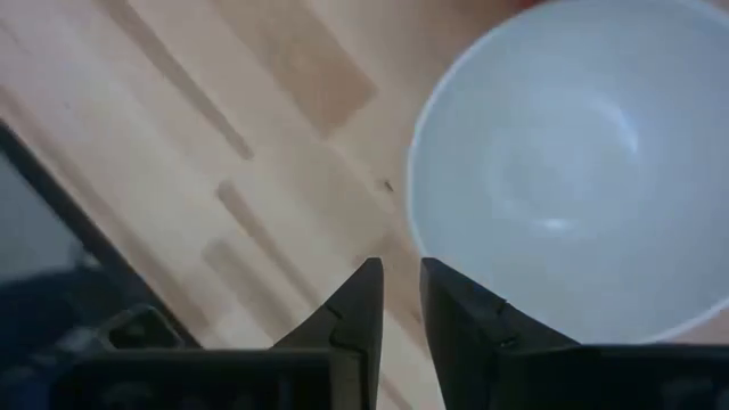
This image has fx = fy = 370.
Question: How far must the end effector travel sideways and vertically to aim directly at the white bowl at (567, 163)?
A. 0.107 m left, 0.004 m up
B. 0.107 m right, 0.004 m up
Answer: B

Question: From the camera, how far is the white bowl at (567, 163)?
A. 0.104 m
B. 0.214 m
C. 0.149 m
D. 0.073 m
Answer: B

